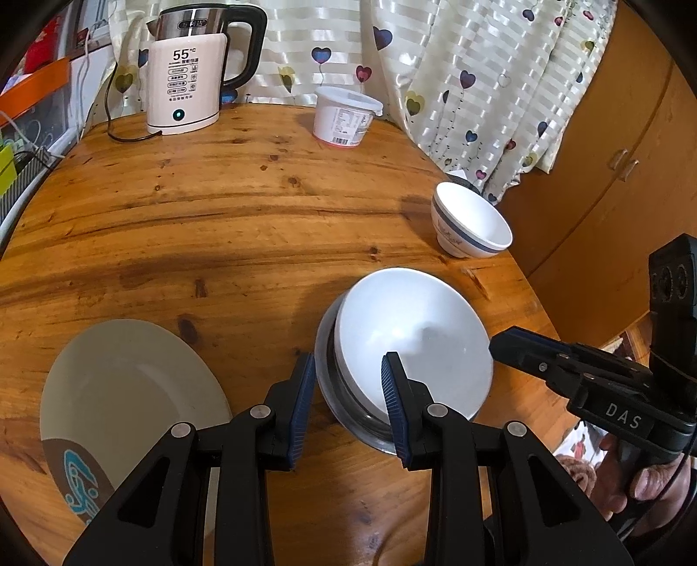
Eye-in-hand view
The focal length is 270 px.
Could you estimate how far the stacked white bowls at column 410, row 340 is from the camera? 17.8 centimetres.
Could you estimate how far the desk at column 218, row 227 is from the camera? 23.9 centimetres.
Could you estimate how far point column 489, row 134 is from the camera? 72.8 centimetres.
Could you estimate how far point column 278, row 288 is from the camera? 22.0 centimetres.
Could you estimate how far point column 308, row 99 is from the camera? 53.1 centimetres.
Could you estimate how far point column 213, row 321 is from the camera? 18.6 centimetres.
